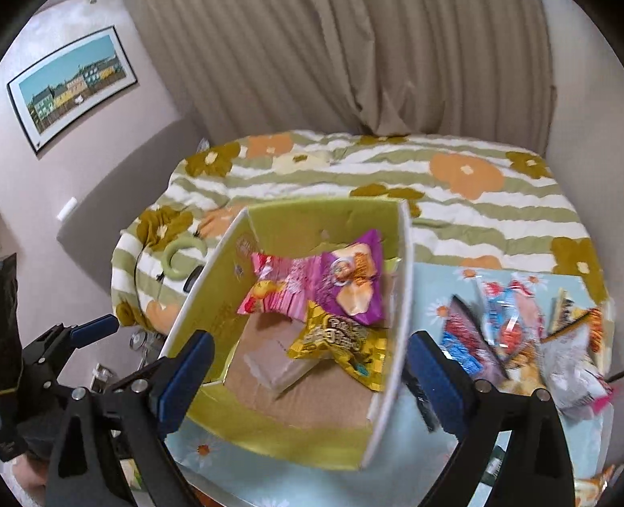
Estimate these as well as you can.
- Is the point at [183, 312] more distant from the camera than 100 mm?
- yes
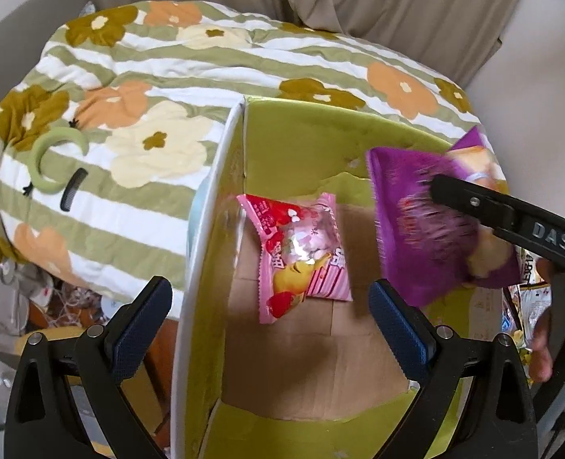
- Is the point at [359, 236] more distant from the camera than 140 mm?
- yes
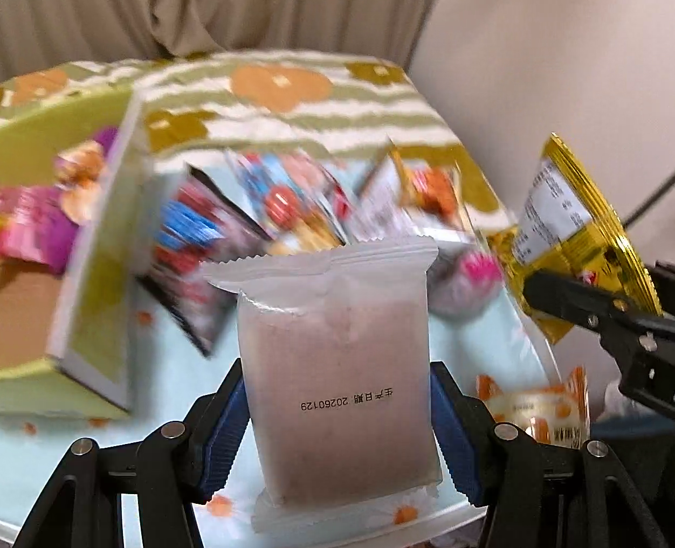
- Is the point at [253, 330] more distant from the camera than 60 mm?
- yes
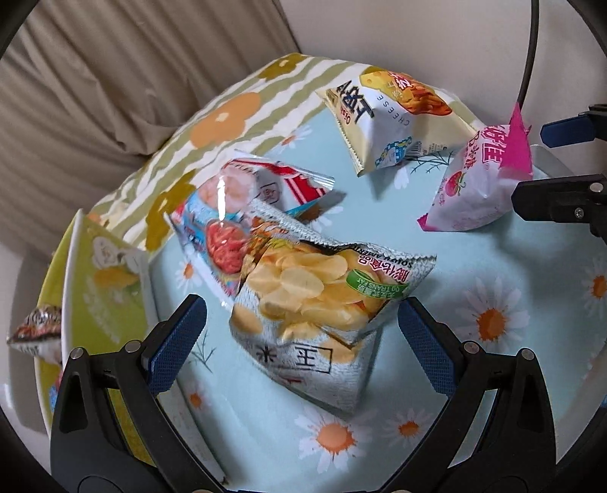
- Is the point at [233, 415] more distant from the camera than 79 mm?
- yes
